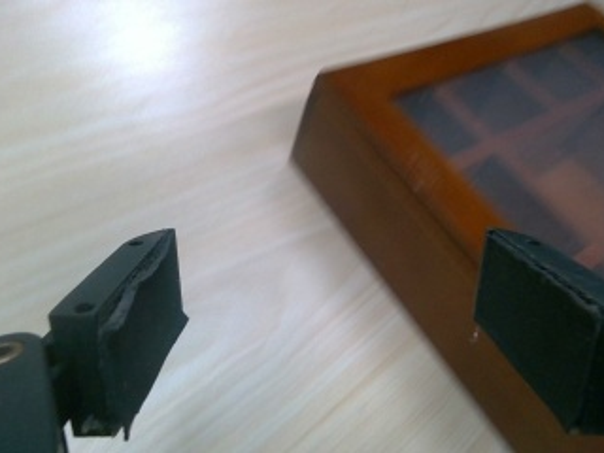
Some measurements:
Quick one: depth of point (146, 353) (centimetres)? 7.8 cm
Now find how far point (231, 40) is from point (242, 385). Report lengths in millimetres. 229 mm
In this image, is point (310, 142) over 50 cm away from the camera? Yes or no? no
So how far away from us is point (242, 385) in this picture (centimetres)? 16.7 cm
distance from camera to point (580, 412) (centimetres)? 6.8 cm
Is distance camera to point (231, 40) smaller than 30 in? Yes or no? yes
